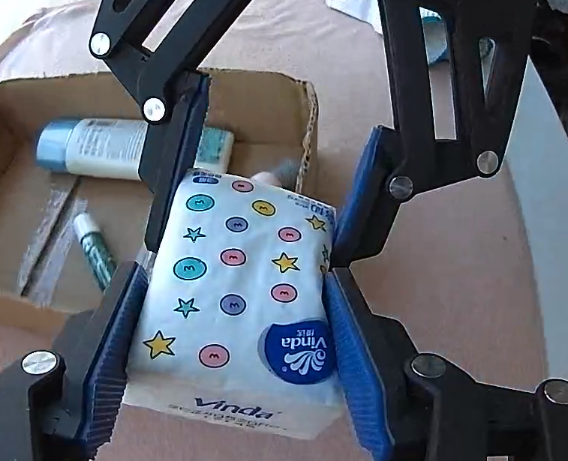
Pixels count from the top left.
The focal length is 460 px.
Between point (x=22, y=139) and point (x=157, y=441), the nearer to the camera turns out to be point (x=157, y=441).
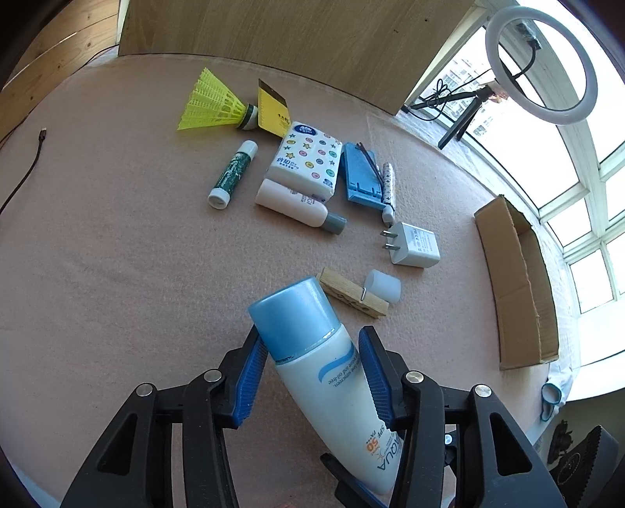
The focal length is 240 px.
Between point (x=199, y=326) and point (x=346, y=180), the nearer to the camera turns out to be point (x=199, y=326).
